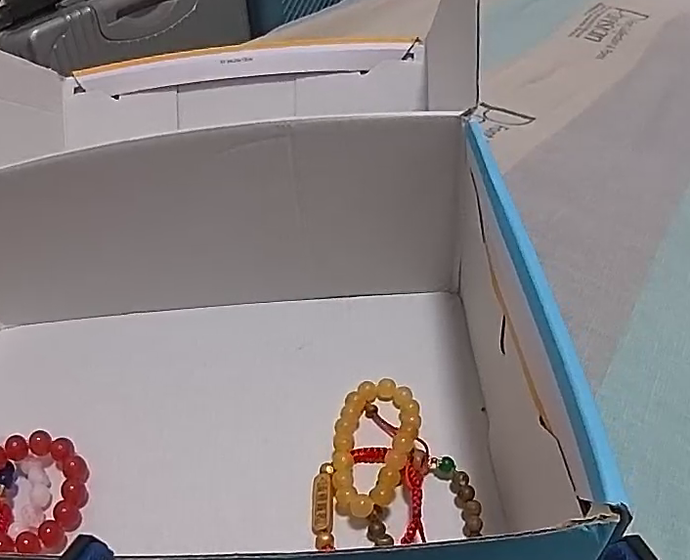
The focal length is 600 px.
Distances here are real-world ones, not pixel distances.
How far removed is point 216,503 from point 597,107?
62.0 cm

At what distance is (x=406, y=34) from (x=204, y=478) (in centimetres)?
80.5

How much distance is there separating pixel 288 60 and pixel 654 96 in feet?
1.609

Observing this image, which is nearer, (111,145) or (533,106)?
(111,145)

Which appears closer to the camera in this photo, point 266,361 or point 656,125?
point 266,361

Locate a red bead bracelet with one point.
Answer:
[27,490]

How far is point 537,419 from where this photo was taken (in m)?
0.199

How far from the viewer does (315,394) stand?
316mm

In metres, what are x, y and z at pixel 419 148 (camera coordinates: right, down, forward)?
(0.039, -0.071, 0.315)

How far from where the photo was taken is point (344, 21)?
2.924 ft

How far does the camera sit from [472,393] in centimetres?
30.9

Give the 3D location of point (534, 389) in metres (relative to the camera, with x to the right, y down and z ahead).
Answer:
(0.066, 0.037, 0.201)

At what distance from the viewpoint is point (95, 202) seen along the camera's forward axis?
1.086 feet

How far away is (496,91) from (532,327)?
0.572 metres

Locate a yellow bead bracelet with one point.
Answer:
[374, 451]

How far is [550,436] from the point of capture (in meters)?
0.182

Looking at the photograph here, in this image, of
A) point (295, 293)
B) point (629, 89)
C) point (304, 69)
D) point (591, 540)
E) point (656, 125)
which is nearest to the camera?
point (591, 540)

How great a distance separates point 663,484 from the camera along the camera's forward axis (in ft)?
0.829

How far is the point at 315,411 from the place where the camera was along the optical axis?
30.7 cm
